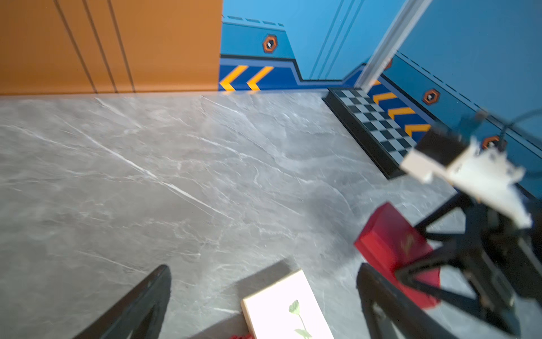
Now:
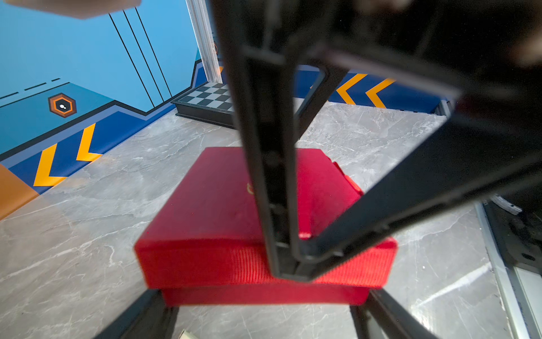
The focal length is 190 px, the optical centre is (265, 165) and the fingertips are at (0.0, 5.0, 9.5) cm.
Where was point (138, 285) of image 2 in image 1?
[268, 210]
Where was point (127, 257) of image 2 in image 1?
[265, 186]
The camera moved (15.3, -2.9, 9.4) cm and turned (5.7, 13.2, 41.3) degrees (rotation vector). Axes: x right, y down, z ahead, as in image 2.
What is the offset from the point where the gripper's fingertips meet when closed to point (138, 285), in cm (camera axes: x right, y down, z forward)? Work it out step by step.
Match in image 1: (268, 210)
Lens distortion: small
Without the rotation = (268, 210) rotated by (-5.7, -13.2, -41.3) degrees = (264, 231)
Parallax in x = 264 - 138 = 126 px
Pixels from centre = 264 - 265 = -1 px
Depth = (focal length * move right - pixels from centre * move ahead) / parallax = (190 * 15.3 - (-1) * 9.4) / 126 = (2907 - (-9.4)) / 126 = 2916.4 / 126 = 23.1 cm
Right of the camera ≈ -15.4 cm
Down from the camera ≈ 13.5 cm
From the fingertips = (right, down, depth) - fingertips = (-15.4, 13.5, 23.1) - (0.0, 5.0, 9.5) = (-15.4, 8.5, 13.6) cm
Between the fingers? no
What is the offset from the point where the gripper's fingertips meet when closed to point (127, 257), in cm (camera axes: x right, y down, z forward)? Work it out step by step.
Match in image 1: (265, 186)
Lens distortion: small
Without the rotation = (265, 186) rotated by (-5.7, -13.2, -41.3) degrees = (245, 214)
Parallax in x = 245 - 127 = 118 px
Pixels from centre = 245 - 265 = -20 px
Depth = (focal length * move right - pixels from centre * move ahead) / parallax = (190 * 15.3 - (-20) * 9.4) / 118 = (2907 - (-188)) / 118 = 3095 / 118 = 26.2 cm
Right of the camera ≈ -18.9 cm
Down from the camera ≈ 11.9 cm
From the fingertips = (right, down, depth) - fingertips = (-18.9, 11.9, 26.2) - (0.0, 5.0, 9.5) = (-18.9, 6.9, 16.7) cm
Between the fingers? no
